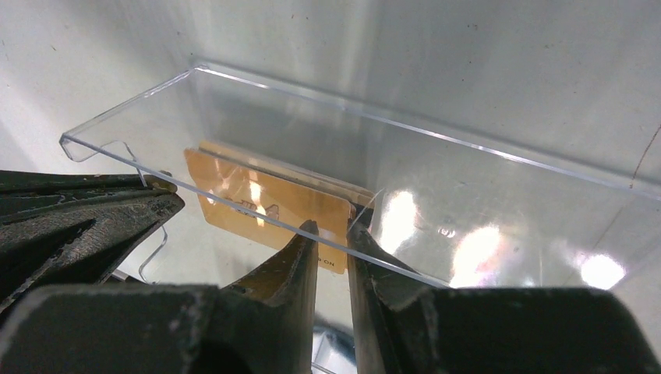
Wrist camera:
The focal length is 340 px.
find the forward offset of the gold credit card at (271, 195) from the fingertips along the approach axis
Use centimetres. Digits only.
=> 1.3
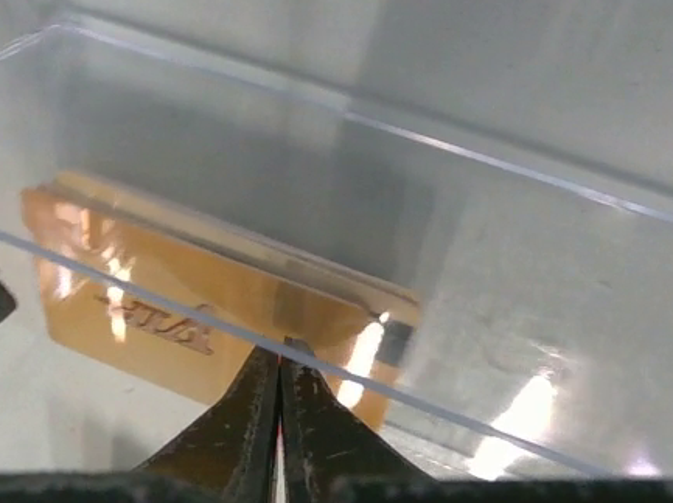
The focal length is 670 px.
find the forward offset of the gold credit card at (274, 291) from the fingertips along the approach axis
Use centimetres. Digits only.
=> 0.6
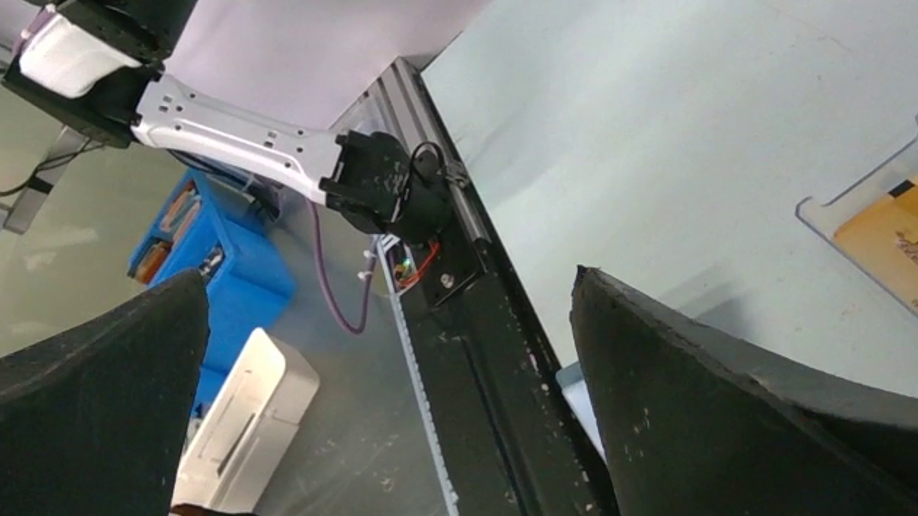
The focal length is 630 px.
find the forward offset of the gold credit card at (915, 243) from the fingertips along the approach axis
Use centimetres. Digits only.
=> 12.9
